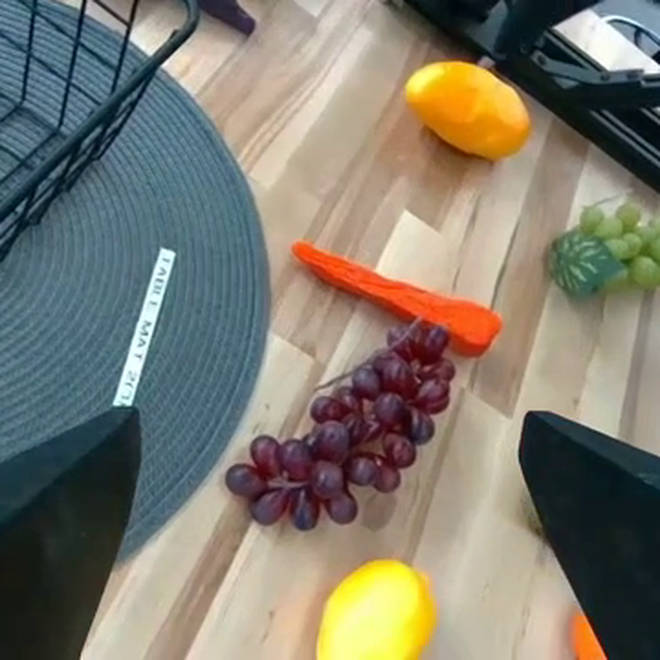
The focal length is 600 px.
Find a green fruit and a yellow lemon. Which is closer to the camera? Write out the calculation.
Green fruit: pixel (589, 217), depth ≈ 45.7 cm
Yellow lemon: pixel (378, 624), depth ≈ 28.1 cm
Depths: 28.1 < 45.7
Answer: yellow lemon
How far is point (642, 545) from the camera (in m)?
0.077
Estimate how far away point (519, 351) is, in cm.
42.8
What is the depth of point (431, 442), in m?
0.375
